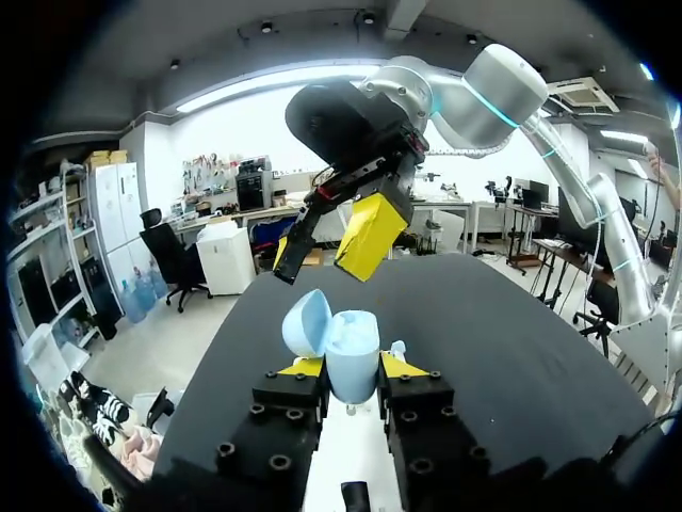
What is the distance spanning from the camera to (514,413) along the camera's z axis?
18.3 cm

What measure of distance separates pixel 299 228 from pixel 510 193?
3.695m

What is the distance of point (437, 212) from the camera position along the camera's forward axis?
296.4cm

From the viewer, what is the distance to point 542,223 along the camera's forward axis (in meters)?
2.891

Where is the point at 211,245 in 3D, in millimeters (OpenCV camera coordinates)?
(-1373, -216, 1808)

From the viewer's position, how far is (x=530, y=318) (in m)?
0.347

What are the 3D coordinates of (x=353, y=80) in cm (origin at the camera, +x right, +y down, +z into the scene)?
(-4.6, -256.8, 227.7)

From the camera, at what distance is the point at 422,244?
282.3 centimetres

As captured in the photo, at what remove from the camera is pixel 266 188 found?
2.417 meters

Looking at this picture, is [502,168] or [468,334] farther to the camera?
[502,168]

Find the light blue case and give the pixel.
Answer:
(351, 341)

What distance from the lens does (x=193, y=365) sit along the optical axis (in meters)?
1.198

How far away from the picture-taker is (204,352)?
4.378 ft

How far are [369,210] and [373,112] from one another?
107 millimetres

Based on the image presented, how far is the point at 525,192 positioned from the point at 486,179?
2.882 feet

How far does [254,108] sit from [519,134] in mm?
4216

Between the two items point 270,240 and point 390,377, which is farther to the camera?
point 270,240

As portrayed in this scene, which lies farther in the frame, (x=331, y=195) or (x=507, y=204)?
(x=507, y=204)
